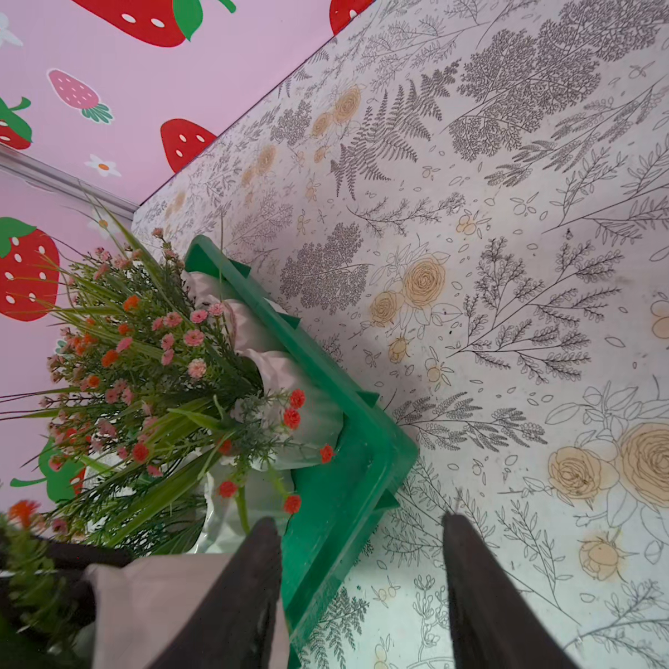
In the end effector frame, what up/down move lines me up with the leaf-print table cover at pixel column 567, row 212?
=> up by 4.1 cm
For alignment with the potted gypsophila at pixel column 136, row 379, is a rightward move of the end effector required? Yes or no?
=> no
distance camera the leaf-print table cover at pixel column 567, row 212
=> 24.5 cm
am i left of the leaf-print table cover at pixel column 567, row 212
Yes or no?
=> yes
